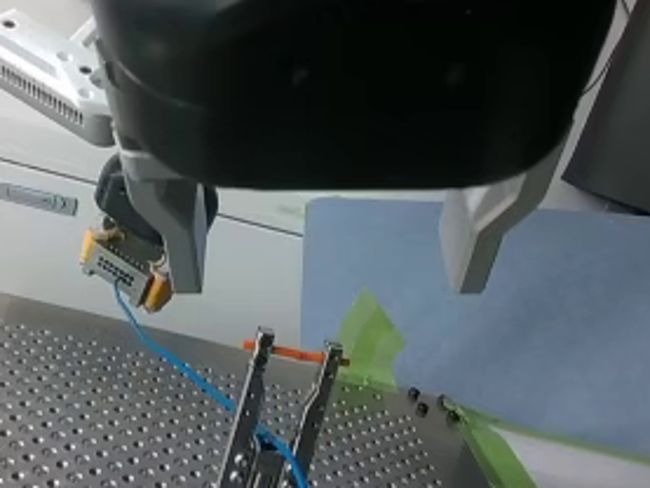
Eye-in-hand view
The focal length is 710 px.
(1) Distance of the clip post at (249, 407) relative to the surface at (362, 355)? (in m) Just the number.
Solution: 0.471
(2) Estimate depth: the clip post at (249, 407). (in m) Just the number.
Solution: 0.250
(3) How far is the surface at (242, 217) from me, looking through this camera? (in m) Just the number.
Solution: 1.107
